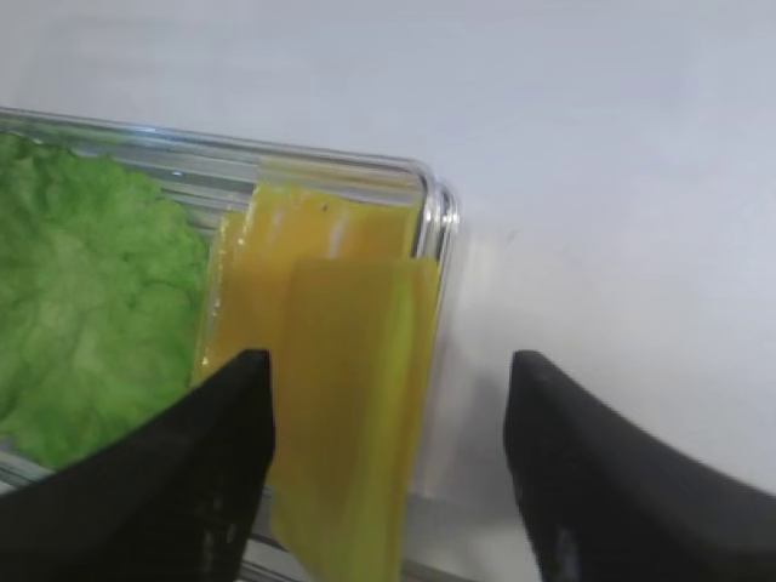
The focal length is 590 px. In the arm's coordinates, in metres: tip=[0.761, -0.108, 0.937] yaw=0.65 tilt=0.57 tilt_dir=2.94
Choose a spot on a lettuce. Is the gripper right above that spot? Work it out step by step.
Lettuce: pixel (103, 260)
Where the gripper would land: (490, 353)
Error right in the picture ≈ -0.141 m
Error up in the picture ≈ 0.033 m
Picture right, in the arm's axes = (cos(yaw), sin(yaw)) = (cos(0.65), sin(0.65)) = (0.796, 0.605)
Picture up, in the arm's axes = (-sin(yaw), cos(yaw)) = (-0.605, 0.796)
Move = error right × picture right + error up × picture up = -0.141 × (0.796, 0.605) + 0.033 × (-0.605, 0.796) = (-0.132, -0.059) m
Target = tip + move = (0.761, -0.108) + (-0.132, -0.059) = (0.629, -0.167) m
Length of the move = √((-0.132)² + (-0.059)²) = 0.145 m
Lined up (within 0.02 m)? 0.145 ≥ 0.02, so no
